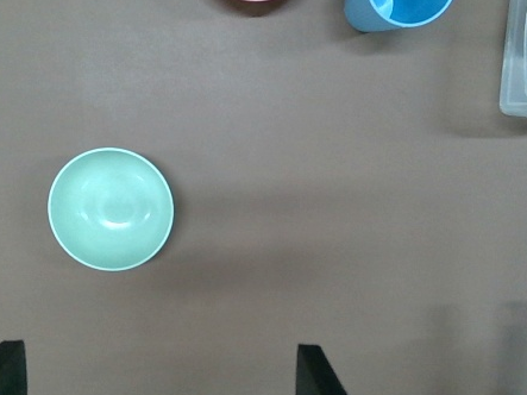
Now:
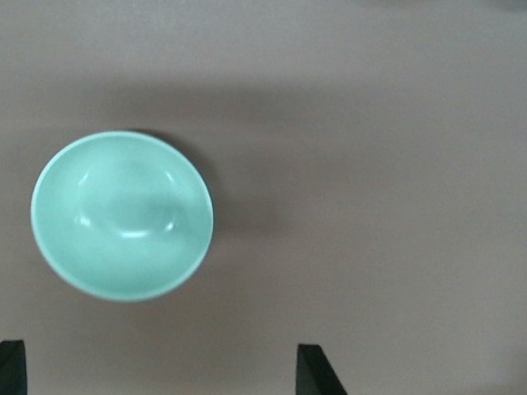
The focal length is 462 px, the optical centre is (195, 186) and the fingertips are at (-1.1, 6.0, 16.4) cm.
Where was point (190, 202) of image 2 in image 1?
[159, 201]
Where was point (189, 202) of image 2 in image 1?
[158, 201]
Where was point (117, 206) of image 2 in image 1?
[108, 206]
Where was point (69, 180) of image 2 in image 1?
[75, 186]
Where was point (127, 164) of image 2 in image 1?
[115, 176]
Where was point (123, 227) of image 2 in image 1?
[113, 221]
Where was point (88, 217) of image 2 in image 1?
[88, 214]
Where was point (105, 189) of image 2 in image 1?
[100, 195]
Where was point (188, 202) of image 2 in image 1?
[158, 200]
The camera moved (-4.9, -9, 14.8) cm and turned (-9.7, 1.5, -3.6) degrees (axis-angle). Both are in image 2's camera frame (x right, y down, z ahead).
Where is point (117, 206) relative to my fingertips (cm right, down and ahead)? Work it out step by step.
Match in image 1: (108, 206)
Lens distortion: small
Corrected for the turn = (108, 206) rotated by (9.7, -1.5, 3.6) degrees = (96, 121)
Shift in y = 121 - 206 = -85 px
Pixels from centre = 121 - 186 = -65 px
Depth = (focal length × move down - pixels from centre × move ahead) / shift = (462 × (-9) - (-65) × 14.8) / (-85) = (-4158 - (-962)) / (-85) = -3196 / (-85) = 37.6 cm
Right of the camera = (x - centre x) × depth / focal length = (117 - 195) × 37.6 / 462 = -6.3 cm
Down from the camera = (y - centre y) × depth / focal length = (206 - 186) × 37.6 / 462 = 1.6 cm
From the fingertips = (right, down, depth) - fingertips = (-6.3, 1.6, 37.6) - (-1.1, 6.0, 16.4) = (-5.2, -4.4, 21.2) cm
Between the fingers? no
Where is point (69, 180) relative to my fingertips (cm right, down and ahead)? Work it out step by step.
Match in image 1: (75, 186)
Lens distortion: small
Corrected for the turn = (75, 186) rotated by (9.7, -1.5, 3.6) degrees = (63, 99)
Shift in y = 99 - 180 = -81 px
Pixels from centre = 99 - 186 = -87 px
Depth = (focal length × move down - pixels from centre × move ahead) / shift = (462 × (-9) - (-87) × 14.8) / (-81) = (-4158 - (-1287.6)) / (-81) = -2870.4 / (-81) = 35.4 cm
Right of the camera = (x - centre x) × depth / focal length = (69 - 195) × 35.4 / 462 = -9.7 cm
Down from the camera = (y - centre y) × depth / focal length = (180 - 186) × 35.4 / 462 = -0.5 cm
From the fingertips = (right, down, depth) - fingertips = (-9.7, -0.5, 35.4) - (-1.1, 6.0, 16.4) = (-8.6, -6.5, 19.0) cm
Between the fingers? no
